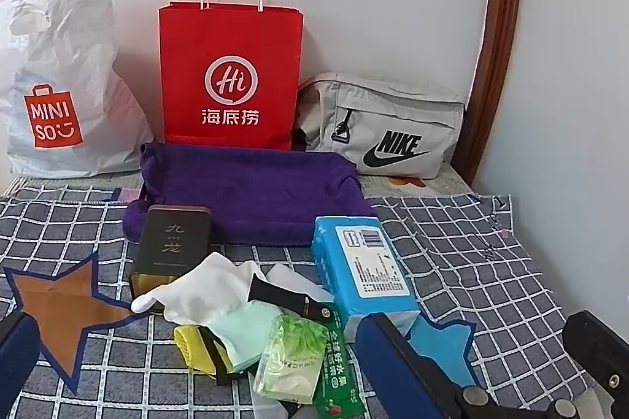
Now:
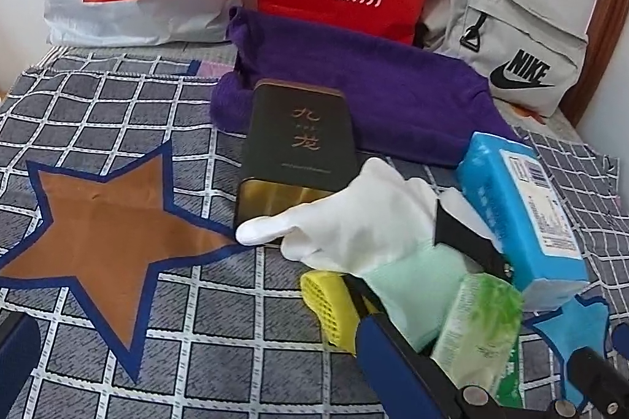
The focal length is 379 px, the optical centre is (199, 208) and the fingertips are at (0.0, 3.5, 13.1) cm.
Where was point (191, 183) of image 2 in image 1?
[109, 278]
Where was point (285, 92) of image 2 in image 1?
[164, 214]
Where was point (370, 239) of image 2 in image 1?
[203, 303]
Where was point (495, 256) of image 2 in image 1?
[312, 304]
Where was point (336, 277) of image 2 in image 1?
[193, 328]
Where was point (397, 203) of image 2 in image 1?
[222, 279]
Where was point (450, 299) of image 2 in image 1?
[268, 334]
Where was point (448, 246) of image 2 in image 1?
[263, 302]
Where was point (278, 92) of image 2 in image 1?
[159, 214]
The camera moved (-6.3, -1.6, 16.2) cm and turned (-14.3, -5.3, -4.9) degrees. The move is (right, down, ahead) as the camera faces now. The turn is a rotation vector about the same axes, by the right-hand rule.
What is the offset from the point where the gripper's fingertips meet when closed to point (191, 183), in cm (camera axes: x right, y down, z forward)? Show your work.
Same point in image 1: (109, 278)
Lens distortion: too large to triangulate
Estimated depth ≈ 30.1 cm
Right of the camera = (x - centre x) · depth / focal length = (191 - 199) · 30.1 / 379 = -0.6 cm
Down from the camera = (y - centre y) · depth / focal length = (183 - 208) · 30.1 / 379 = -2.0 cm
Offset = (right, down, depth) - fingertips = (-0.6, -2.0, 30.1) - (0.0, 3.5, 13.1) = (-0.6, -5.5, 17.0) cm
Between the fingers? no
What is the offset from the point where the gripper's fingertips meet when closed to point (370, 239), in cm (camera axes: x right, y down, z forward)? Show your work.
Same point in image 1: (203, 303)
Lens distortion: too large to triangulate
Estimated depth ≈ 19.3 cm
Right of the camera ≈ 9.4 cm
Down from the camera ≈ 1.7 cm
Offset = (right, down, depth) - fingertips = (9.4, 1.7, 19.3) - (0.0, 3.5, 13.1) = (9.4, -1.8, 6.2) cm
Between the fingers? no
